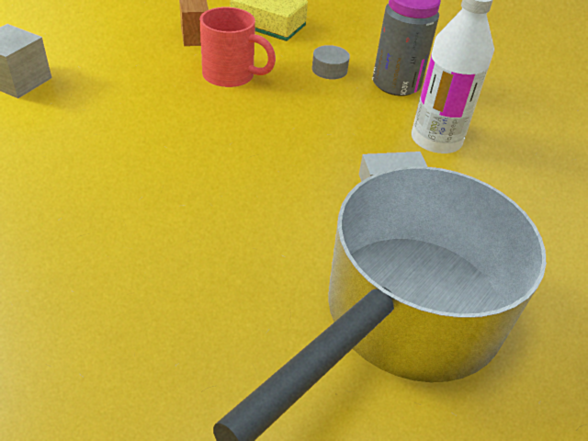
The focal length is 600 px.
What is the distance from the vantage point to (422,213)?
59.2cm

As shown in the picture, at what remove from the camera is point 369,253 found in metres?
0.599

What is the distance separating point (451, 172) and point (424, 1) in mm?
289

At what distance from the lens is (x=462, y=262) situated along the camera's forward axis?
0.599m

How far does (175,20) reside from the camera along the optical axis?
920mm

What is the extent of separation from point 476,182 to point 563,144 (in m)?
0.282

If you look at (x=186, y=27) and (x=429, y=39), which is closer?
(x=429, y=39)

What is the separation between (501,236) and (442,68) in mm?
213

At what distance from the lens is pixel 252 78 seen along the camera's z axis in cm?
81.9

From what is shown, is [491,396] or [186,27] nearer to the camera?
[491,396]

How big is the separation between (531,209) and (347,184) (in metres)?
0.205

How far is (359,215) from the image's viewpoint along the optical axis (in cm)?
56.2

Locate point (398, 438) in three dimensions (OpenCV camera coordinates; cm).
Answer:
(8.1, 16.9, 46.7)

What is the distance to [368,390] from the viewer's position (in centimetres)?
49.6

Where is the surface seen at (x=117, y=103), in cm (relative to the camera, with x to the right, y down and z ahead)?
(-22.2, -14.7, 75.6)

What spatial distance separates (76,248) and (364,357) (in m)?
0.292

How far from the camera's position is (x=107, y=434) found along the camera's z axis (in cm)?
45.4

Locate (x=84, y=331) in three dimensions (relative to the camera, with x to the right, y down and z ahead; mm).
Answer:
(-180, 95, 516)

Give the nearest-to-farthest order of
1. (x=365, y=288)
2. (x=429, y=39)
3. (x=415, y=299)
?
(x=365, y=288) → (x=415, y=299) → (x=429, y=39)

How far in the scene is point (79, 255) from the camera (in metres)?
0.575

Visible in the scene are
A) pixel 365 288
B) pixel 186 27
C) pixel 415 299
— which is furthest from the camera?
pixel 186 27

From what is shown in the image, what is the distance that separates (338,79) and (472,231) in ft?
1.131

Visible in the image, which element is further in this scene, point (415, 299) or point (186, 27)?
point (186, 27)
